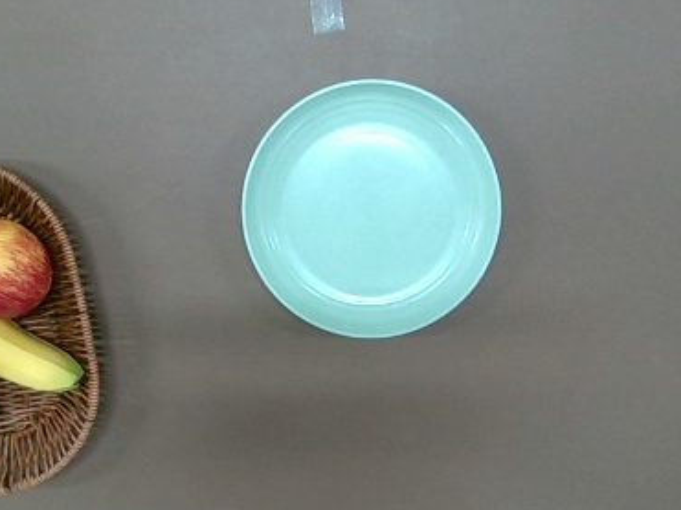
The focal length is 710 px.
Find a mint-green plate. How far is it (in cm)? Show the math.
Pixel: (369, 195)
Edge pixels: (243, 208), (500, 208)
Span in the image = 500 - 243 = 257 px
True span ≈ 19.5 cm
Depth = focal length · true span / span in the image = 710 · 19.5 / 257 = 53.9 cm
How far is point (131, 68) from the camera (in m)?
0.556
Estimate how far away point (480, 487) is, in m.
0.601
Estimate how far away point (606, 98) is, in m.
0.544
